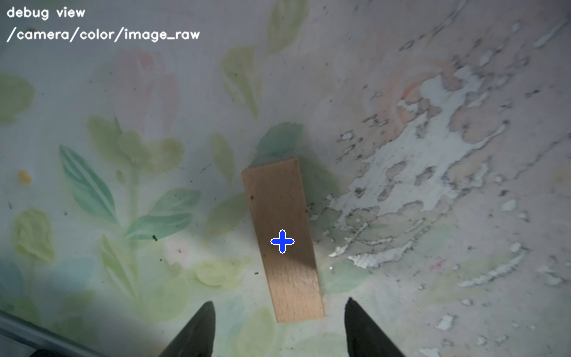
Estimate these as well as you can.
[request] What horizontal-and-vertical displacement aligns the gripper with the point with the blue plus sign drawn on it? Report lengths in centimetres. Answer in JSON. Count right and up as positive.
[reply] {"right_cm": 0.2, "up_cm": 1.9}
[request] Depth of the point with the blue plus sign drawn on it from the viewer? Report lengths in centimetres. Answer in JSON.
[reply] {"estimate_cm": 10.5}
